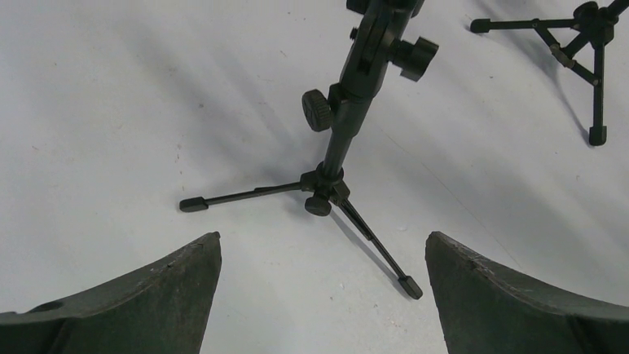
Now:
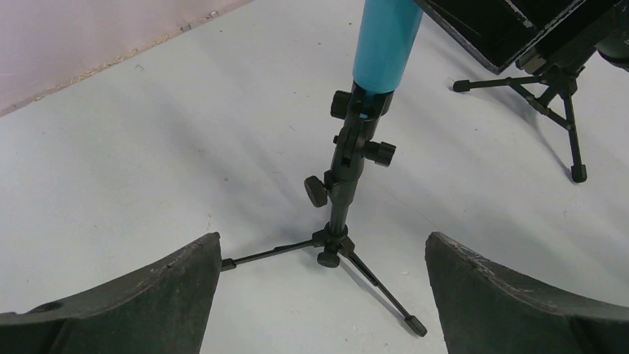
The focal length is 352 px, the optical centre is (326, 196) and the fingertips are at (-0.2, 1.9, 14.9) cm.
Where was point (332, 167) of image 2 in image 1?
[343, 76]
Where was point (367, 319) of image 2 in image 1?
[356, 276]
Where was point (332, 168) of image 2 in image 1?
[343, 78]
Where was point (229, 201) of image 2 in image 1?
[203, 131]
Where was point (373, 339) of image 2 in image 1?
[362, 299]
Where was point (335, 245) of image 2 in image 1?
[327, 189]
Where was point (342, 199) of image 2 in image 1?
[347, 126]
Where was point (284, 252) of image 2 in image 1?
[266, 194]
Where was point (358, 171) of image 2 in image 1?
[377, 84]
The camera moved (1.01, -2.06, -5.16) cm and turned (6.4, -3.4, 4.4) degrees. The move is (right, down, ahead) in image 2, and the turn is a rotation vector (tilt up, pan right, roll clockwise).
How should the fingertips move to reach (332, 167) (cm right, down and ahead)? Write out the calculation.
Same point in image 1: (343, 76)
Lens distortion: small
Corrected for the turn = (343, 76) rotated by (-6.4, 3.4, -4.4) degrees = (356, 116)
Disparity in y = 116 - 167 = -51 px
Pixels from centre = 116 - 196 = -80 px
Depth = (focal length · move down - pixels from centre · move ahead) / disparity = (352 · (-2.06) - (-80) · (-5.16)) / (-51) = (-725.12 - 412.8) / (-51) = -1137.92 / (-51) = 22.3 cm
Right of the camera = (x - centre x) · depth / focal length = (332 - 326) · 22.3 / 352 = 0.4 cm
Down from the camera = (y - centre y) · depth / focal length = (167 - 196) · 22.3 / 352 = -1.8 cm
Offset = (right, down, depth) - fingertips = (0.4, -1.8, 22.3) - (-0.2, 1.9, 14.9) = (0.6, -3.7, 7.4) cm
Is that point where the fingertips would close? no
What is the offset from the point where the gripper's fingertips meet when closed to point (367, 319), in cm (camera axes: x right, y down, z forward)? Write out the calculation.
Same point in image 1: (356, 276)
Lens distortion: small
Corrected for the turn = (356, 276) rotated by (-6.4, 3.4, -4.4) degrees = (386, 316)
Disparity in x = 386 - 367 = 19 px
Pixels from centre = 386 - 326 = 60 px
Depth = (focal length · move right - pixels from centre · move ahead) / disparity = (352 · 1.01 - 60 · (-5.16)) / 19 = (355.52 - (-309.6)) / 19 = 665.12 / 19 = 35.0 cm
Right of the camera = (x - centre x) · depth / focal length = (367 - 326) · 35.0 / 352 = 4.1 cm
Down from the camera = (y - centre y) · depth / focal length = (319 - 196) · 35.0 / 352 = 12.2 cm
Offset = (right, down, depth) - fingertips = (4.1, 12.2, 35.0) - (-0.2, 1.9, 14.9) = (4.3, 10.3, 20.1) cm
Is that point where the fingertips would close? no
